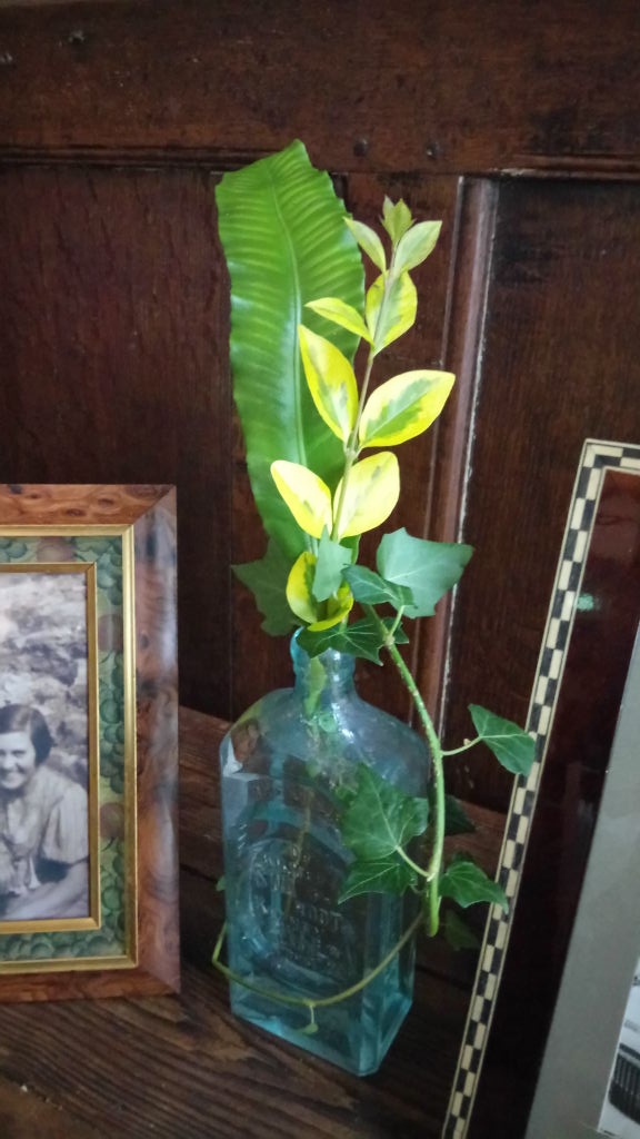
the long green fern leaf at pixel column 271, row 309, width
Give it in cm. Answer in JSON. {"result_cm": 4.6}
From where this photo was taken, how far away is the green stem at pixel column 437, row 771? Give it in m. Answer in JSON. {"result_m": 0.566}
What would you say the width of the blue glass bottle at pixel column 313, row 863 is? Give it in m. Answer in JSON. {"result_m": 0.077}
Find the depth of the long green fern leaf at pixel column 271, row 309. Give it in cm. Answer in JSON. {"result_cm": 56.9}
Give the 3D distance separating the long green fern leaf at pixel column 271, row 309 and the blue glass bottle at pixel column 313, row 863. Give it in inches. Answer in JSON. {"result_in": 8.8}
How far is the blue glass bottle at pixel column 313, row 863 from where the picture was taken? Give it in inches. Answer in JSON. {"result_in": 24.7}
